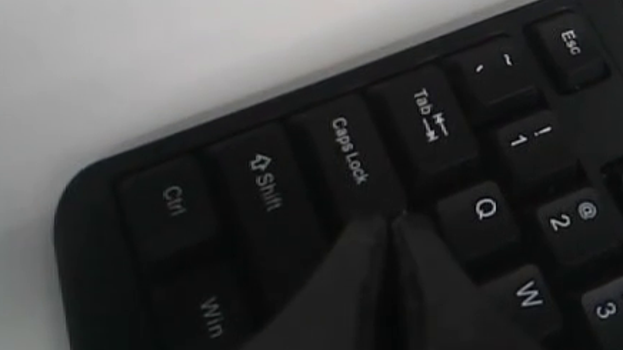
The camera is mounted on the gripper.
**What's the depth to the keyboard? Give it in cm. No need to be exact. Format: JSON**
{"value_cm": 16}

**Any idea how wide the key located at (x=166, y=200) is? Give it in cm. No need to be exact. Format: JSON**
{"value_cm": 2}

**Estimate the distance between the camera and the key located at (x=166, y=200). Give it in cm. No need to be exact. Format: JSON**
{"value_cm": 15}

